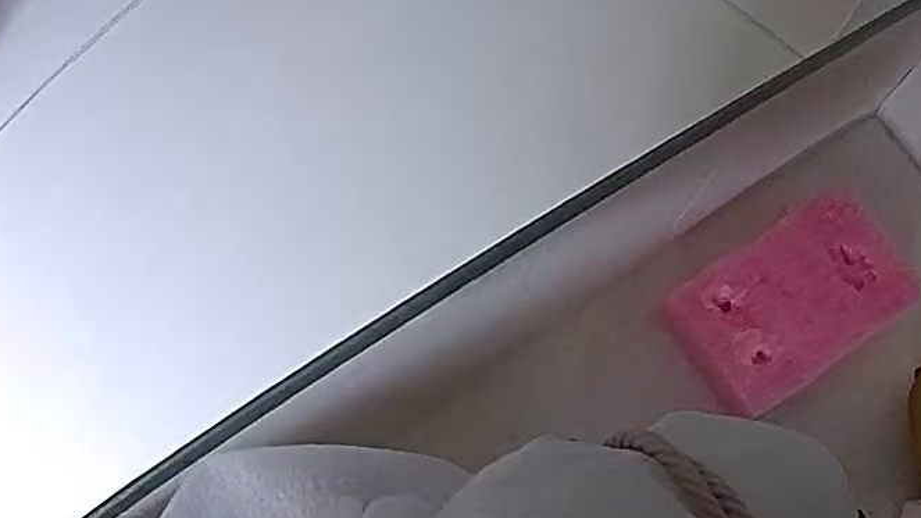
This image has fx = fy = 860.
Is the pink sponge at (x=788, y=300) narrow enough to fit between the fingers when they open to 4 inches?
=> yes
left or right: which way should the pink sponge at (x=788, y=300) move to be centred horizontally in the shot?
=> left
